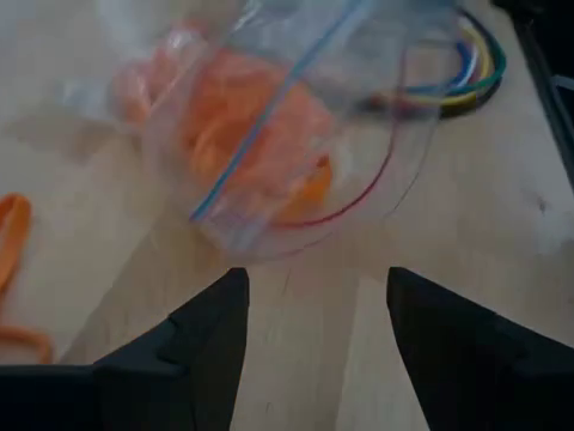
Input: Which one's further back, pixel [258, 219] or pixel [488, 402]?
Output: pixel [258, 219]
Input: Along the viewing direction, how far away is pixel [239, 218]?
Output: about 5.9 inches
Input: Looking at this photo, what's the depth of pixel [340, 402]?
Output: about 4.9 inches
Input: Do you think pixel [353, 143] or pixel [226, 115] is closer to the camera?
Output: pixel [226, 115]
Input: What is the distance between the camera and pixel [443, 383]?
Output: about 3.0 inches
